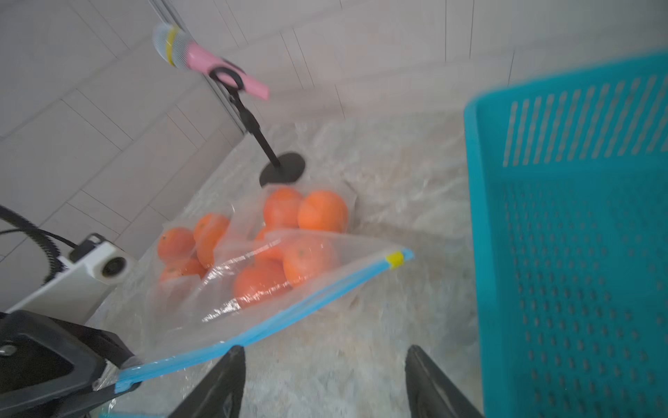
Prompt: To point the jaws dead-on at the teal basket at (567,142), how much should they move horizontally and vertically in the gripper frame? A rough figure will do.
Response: 12 inches to the right, 1 inch up

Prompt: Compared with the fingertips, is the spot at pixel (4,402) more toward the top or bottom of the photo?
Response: bottom

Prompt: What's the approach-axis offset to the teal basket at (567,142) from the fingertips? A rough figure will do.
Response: about 9 inches

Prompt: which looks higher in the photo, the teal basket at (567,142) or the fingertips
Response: the teal basket at (567,142)

